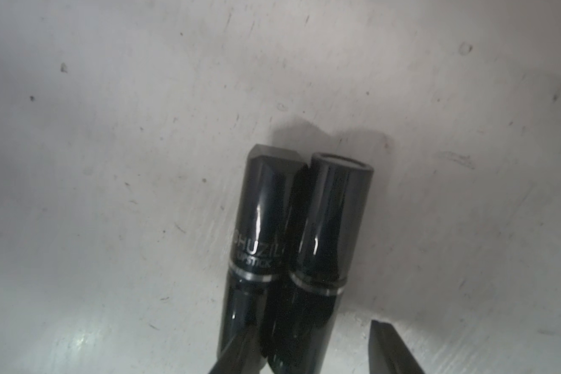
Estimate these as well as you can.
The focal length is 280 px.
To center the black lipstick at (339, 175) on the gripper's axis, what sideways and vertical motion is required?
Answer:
Right 0.9 centimetres, up 4.8 centimetres.
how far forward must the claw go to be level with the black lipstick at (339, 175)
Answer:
About 1.6 centimetres.
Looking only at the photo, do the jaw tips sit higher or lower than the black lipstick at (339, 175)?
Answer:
Lower.
